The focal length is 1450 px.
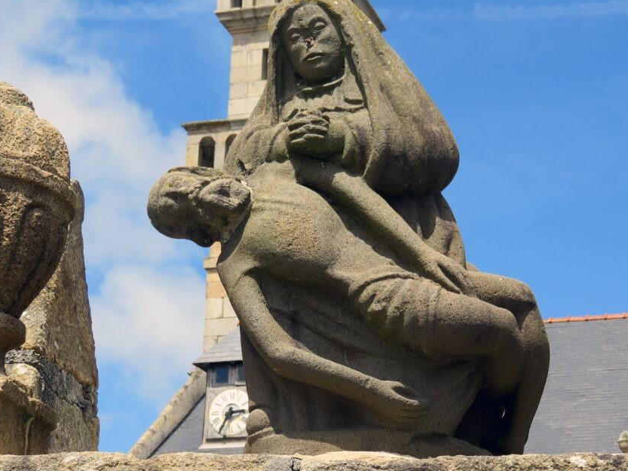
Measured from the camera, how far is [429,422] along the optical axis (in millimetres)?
6176

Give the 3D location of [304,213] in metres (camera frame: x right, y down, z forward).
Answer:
(-0.04, -0.10, 6.36)

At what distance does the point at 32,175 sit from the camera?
668 cm

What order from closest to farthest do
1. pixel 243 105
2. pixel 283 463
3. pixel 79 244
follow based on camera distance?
pixel 283 463 → pixel 79 244 → pixel 243 105

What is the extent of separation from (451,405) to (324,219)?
98 centimetres

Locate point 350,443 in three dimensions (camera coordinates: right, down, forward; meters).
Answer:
(0.15, 0.87, 6.08)

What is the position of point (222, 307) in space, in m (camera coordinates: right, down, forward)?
(-3.29, 2.56, 52.13)

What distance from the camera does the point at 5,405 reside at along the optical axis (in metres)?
6.51

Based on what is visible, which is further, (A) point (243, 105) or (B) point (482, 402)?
(A) point (243, 105)

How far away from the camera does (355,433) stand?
610 cm

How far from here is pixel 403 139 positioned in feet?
21.7

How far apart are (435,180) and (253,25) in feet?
165

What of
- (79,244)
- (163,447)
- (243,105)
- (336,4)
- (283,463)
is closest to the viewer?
(283,463)

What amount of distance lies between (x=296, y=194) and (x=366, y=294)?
602 mm

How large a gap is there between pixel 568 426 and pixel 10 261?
17.1m

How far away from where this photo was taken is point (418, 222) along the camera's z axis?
21.9 feet

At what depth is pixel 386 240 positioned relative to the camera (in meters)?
6.44

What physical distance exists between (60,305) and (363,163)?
2507 millimetres

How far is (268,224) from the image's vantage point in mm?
6335

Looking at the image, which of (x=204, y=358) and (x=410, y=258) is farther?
(x=204, y=358)

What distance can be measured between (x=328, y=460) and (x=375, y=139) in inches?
62.4

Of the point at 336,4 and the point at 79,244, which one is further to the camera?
the point at 79,244

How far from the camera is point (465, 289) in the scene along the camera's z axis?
20.6 feet
